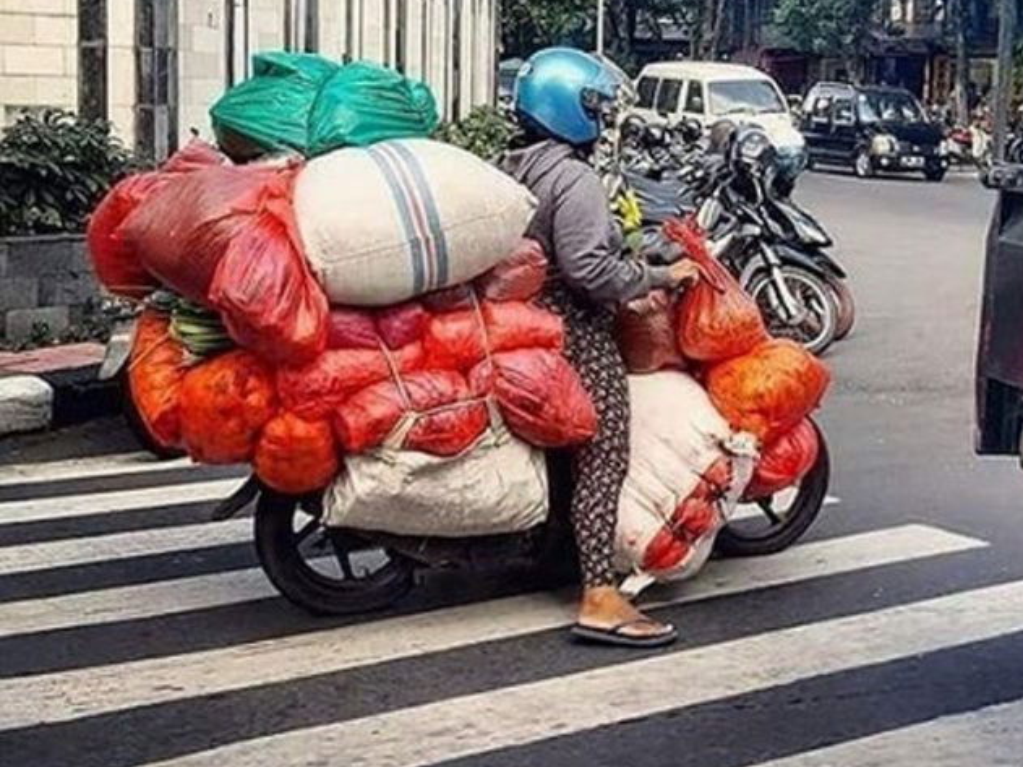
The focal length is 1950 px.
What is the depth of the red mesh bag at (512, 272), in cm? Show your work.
Opposite edges: (482, 298), (542, 249)
Physical span ≈ 22.5 cm
Span in the image = √((542 - 482)² + (298 - 249)²) = 77 px
Distance = focal length × physical span / span in the image = 1950 × 22.5 / 77 = 569.8 cm
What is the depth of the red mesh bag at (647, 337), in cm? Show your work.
Opposite edges: (650, 292), (662, 371)
Physical span ≈ 25.0 cm
Span in the image = √((662 - 650)² + (371 - 292)²) = 80 px
Distance = focal length × physical span / span in the image = 1950 × 25.0 / 80 = 609.4 cm
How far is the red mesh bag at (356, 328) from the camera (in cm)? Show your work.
Opposite edges: (327, 339), (378, 339)
Physical span ≈ 14.3 cm
Span in the image = 378 - 327 = 51 px
Distance = focal length × physical span / span in the image = 1950 × 14.3 / 51 = 546.8 cm
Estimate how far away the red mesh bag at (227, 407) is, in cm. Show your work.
Opposite edges: (232, 350), (232, 464)
Physical span ≈ 32.1 cm
Span in the image = 464 - 350 = 114 px
Distance = focal length × physical span / span in the image = 1950 × 32.1 / 114 = 549.1 cm
